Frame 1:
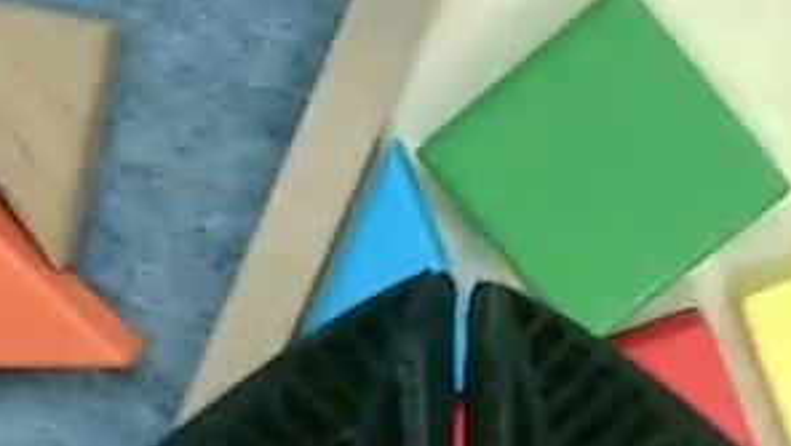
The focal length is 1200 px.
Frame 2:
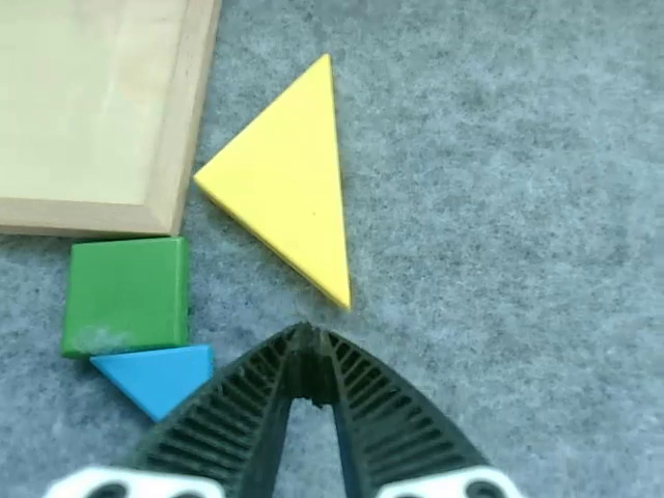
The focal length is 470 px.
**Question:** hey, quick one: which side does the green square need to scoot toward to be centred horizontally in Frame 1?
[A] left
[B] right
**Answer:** A

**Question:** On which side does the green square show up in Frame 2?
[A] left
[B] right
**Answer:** A

